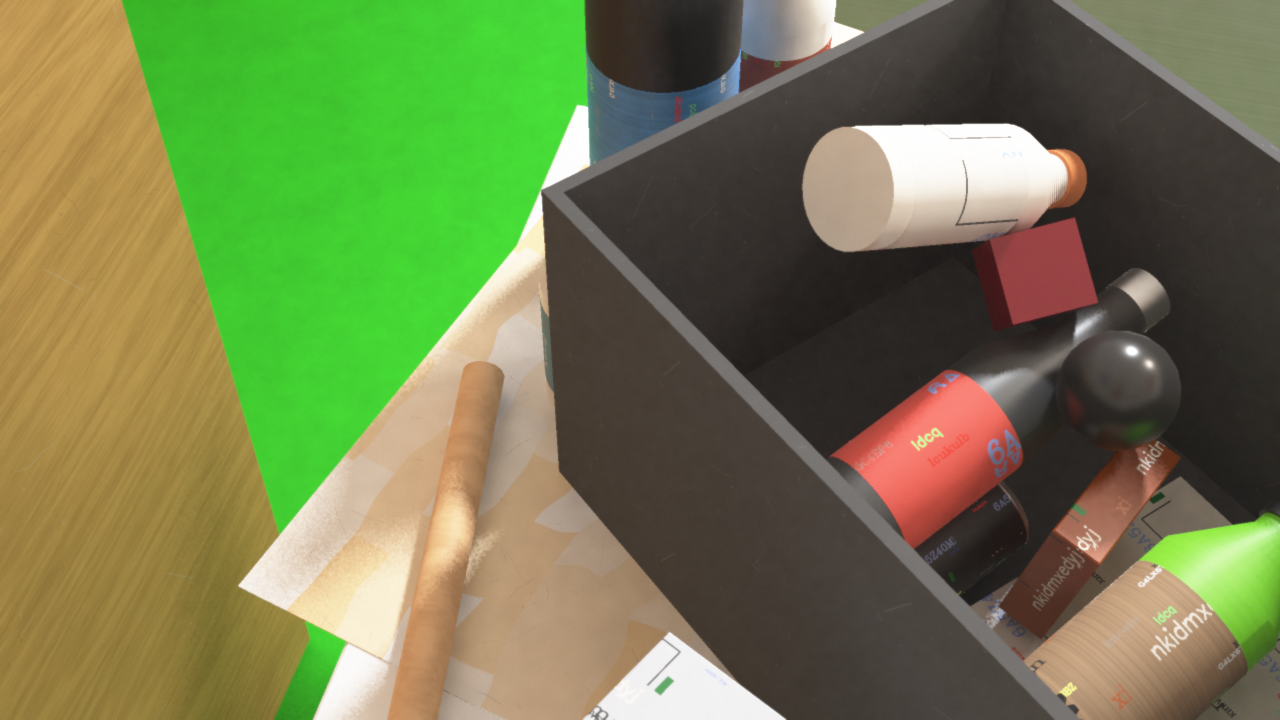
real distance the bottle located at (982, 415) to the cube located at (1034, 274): 2.9 inches
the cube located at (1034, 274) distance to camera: 31.7 inches
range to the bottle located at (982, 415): 31.4 inches
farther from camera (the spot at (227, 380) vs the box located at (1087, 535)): the spot at (227, 380)
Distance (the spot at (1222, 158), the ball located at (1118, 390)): 5.4 inches
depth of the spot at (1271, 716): 31.8 inches
